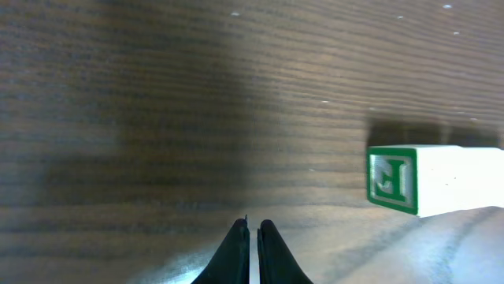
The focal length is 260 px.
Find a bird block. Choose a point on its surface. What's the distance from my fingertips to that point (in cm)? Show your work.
Where the fingertips would meet: pixel (251, 233), depth ≈ 9.5 cm
Bird block: pixel (431, 180), depth ≈ 11.2 cm
Ahead = object depth - fingertip depth = 11.2 - 9.5 = 1.7 cm
Right of the fingertips ≈ 7.9 cm
Down from the fingertips ≈ -1.7 cm
Straight-line distance = √(ahead² + right² + down²) = √(1.7² + 7.9² + (-1.7)²) = 8.3 cm
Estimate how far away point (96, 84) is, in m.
0.091
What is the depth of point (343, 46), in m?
0.132
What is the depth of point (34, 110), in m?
0.084
